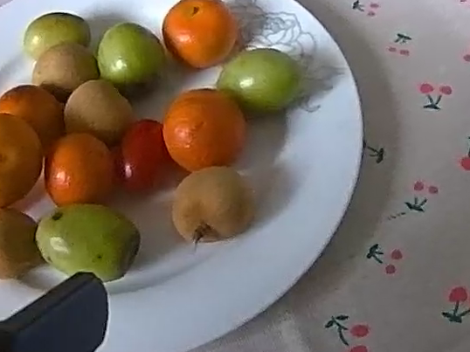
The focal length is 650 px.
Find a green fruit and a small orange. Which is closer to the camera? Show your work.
Green fruit: at (83, 236), depth: about 21.1 cm
Small orange: at (199, 27), depth: about 27.4 cm
Depths: 21.1 < 27.4
Closer: green fruit
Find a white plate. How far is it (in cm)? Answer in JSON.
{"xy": [180, 295], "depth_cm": 21.9}
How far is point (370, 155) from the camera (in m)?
0.27
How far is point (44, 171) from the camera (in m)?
0.23
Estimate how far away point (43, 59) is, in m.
0.27
